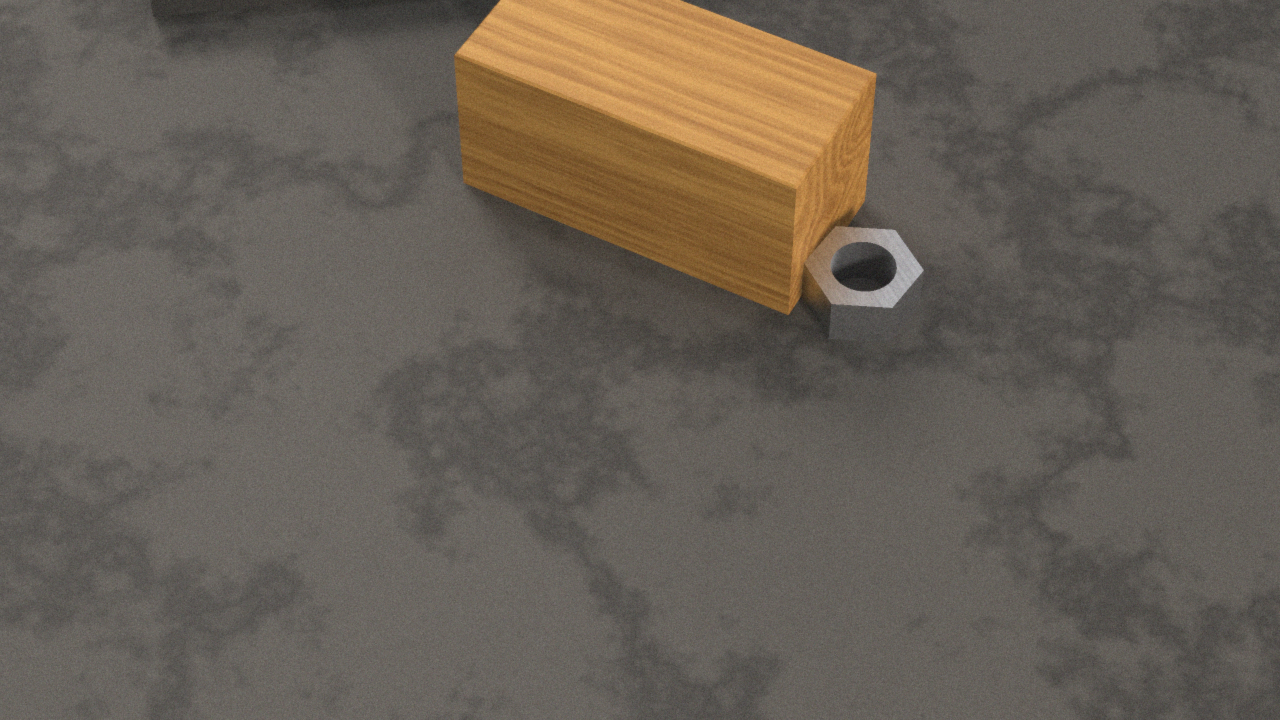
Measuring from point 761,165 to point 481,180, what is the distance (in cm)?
8.9

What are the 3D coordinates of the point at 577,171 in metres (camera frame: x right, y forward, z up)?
(-0.016, 0.678, 0.047)

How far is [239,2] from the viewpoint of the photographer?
2.444ft

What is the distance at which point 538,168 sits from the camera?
685 millimetres

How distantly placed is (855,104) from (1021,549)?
115 millimetres

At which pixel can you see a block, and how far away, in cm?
(668,134), 65.2 cm

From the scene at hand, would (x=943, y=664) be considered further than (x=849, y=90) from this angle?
No

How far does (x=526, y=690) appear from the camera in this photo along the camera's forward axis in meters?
0.608

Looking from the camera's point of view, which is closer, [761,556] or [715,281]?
[761,556]

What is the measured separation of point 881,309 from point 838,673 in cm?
9.8

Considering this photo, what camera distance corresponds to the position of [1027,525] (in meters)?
0.637

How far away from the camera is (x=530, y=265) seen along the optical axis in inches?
27.10

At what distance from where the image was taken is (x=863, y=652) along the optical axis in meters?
0.614

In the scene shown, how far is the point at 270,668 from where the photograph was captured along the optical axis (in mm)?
612

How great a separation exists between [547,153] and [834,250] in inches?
2.98

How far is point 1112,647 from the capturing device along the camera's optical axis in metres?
0.615

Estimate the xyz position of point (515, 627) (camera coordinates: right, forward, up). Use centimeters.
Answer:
(-2.8, 61.9, -6.1)

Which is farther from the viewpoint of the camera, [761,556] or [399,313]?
[399,313]
